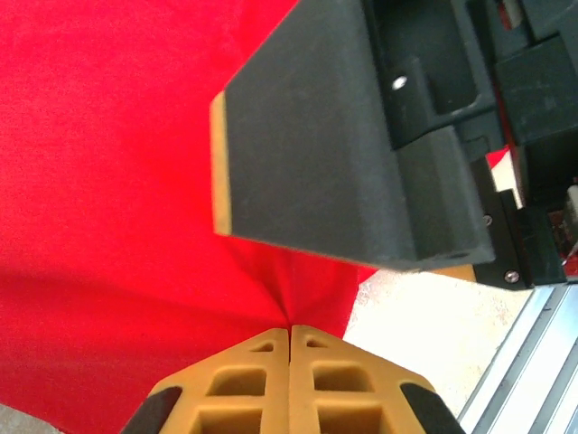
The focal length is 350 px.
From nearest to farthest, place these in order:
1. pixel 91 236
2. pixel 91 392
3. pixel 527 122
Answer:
pixel 527 122 < pixel 91 392 < pixel 91 236

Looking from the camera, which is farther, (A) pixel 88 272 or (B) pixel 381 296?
(B) pixel 381 296

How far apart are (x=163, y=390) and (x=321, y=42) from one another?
0.233ft

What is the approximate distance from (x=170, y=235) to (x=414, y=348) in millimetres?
179

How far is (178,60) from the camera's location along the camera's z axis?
267 millimetres

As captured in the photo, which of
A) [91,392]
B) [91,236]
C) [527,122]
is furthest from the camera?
[91,236]

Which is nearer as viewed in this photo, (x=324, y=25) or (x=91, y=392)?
(x=324, y=25)

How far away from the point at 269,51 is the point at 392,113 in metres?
0.031

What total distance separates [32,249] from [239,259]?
12.7 cm

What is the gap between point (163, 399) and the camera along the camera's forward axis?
6.0 cm

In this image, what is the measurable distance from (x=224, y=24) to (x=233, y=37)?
14mm

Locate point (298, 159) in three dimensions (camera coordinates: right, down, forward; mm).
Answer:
(3, -11, 68)

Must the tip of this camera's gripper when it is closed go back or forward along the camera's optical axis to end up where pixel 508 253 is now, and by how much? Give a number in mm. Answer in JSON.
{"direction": "forward", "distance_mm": 53}

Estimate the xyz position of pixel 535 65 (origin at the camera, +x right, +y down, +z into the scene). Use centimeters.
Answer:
(4.9, -2.9, 6.8)

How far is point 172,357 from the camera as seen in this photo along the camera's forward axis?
8.18 inches

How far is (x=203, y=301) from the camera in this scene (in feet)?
0.719

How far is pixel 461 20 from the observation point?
6.2 cm

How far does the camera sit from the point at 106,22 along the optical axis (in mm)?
264

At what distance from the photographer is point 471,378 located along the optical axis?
0.759 feet

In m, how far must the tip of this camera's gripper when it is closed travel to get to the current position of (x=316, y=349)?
0.018

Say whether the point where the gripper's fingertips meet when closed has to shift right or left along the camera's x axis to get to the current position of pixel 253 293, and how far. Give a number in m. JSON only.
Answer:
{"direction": "left", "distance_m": 0.021}

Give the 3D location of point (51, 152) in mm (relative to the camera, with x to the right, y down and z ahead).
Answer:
(-158, -42, 235)

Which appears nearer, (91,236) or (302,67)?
(302,67)

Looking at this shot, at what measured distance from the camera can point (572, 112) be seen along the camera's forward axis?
0.208 ft

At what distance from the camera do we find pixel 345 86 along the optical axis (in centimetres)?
6.3

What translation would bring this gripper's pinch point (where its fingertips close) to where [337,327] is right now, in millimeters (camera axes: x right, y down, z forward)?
(33, 39, 134)
